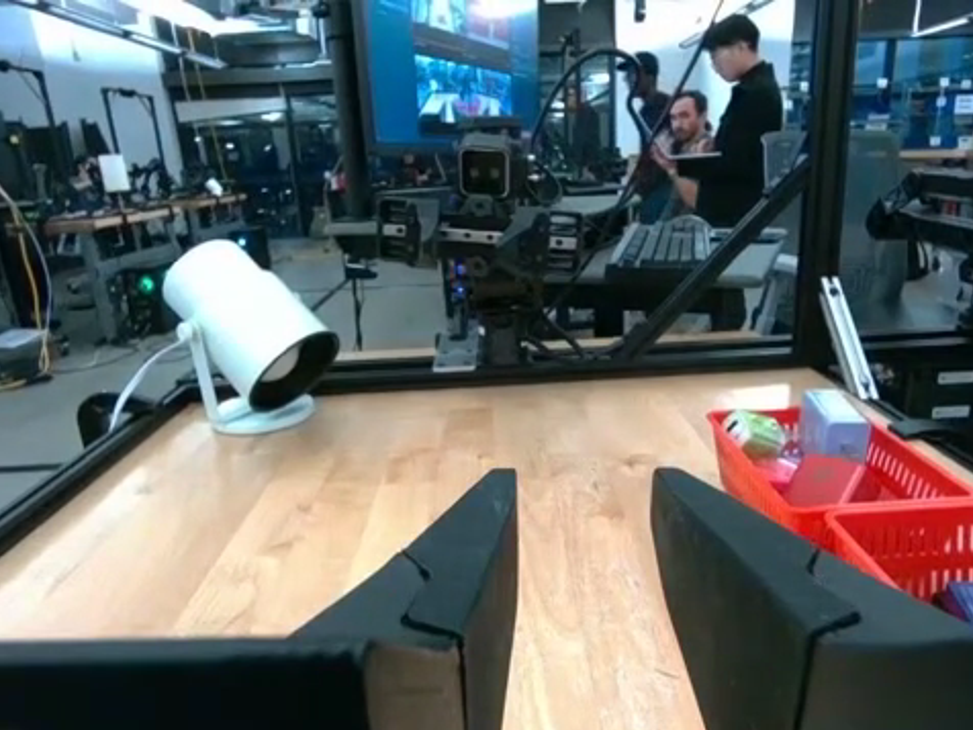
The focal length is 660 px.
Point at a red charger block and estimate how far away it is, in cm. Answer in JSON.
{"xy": [830, 477], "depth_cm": 42.3}
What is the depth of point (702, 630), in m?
0.09
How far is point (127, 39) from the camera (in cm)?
470.0
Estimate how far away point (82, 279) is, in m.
4.22
